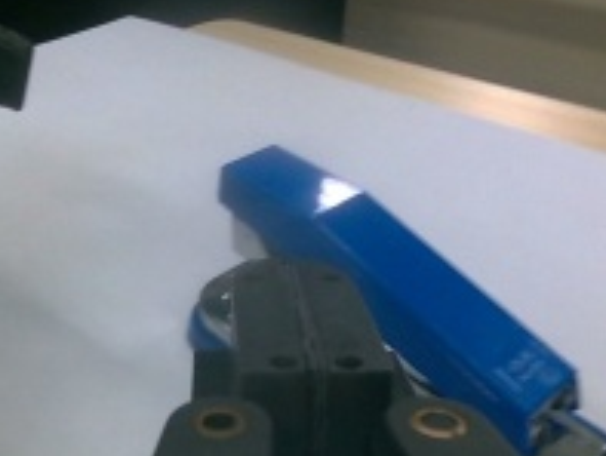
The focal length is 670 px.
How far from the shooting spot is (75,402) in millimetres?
196

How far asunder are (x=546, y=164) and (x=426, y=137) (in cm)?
5.9

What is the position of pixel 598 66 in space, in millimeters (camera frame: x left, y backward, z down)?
(-555, -1361, -304)

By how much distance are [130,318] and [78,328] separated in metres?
0.018

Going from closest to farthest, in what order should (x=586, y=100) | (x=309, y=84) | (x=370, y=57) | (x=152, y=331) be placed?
(x=152, y=331), (x=309, y=84), (x=370, y=57), (x=586, y=100)

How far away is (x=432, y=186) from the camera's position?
309mm

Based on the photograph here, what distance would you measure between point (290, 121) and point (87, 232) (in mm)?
138

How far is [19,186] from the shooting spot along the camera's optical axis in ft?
1.023

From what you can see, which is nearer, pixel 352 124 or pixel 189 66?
pixel 352 124

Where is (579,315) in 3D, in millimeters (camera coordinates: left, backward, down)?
(-92, -234, 30)

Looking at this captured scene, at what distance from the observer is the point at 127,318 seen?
230 mm

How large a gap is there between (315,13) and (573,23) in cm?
49.7

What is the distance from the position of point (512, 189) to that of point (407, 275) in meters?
0.150

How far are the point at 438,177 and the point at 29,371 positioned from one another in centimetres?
19.7

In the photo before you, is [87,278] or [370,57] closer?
[87,278]

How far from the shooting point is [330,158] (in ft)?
1.092

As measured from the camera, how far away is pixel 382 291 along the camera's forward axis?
0.561 feet

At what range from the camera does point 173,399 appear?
0.198 metres

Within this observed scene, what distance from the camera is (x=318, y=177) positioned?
0.197 metres

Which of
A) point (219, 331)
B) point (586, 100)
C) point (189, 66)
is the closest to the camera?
point (219, 331)

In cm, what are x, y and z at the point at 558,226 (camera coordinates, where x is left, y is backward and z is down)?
(-10.1, -28.0, 0.0)

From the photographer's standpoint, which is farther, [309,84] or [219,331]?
[309,84]

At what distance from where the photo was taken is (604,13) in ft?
4.327
